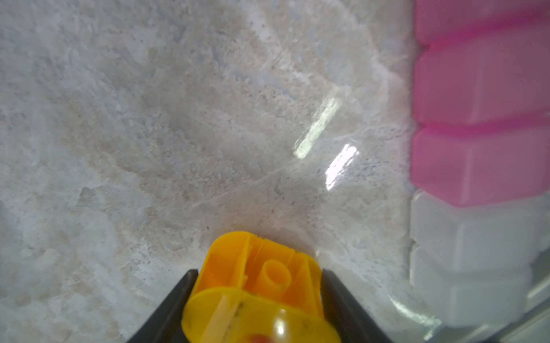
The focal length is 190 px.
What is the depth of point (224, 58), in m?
0.081
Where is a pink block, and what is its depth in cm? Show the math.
Location: (480, 165)
Edge pixels: (478, 125), (485, 203)
Size in the image = sqrt((485 - 478)^2 + (203 - 125)^2) = 78 px
Physical size ≈ 2.7 cm
Distance = focal length * physical size / size in the image = 190 * 2.7 / 78 = 6.6 cm
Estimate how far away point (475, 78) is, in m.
0.061
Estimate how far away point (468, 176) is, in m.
0.069
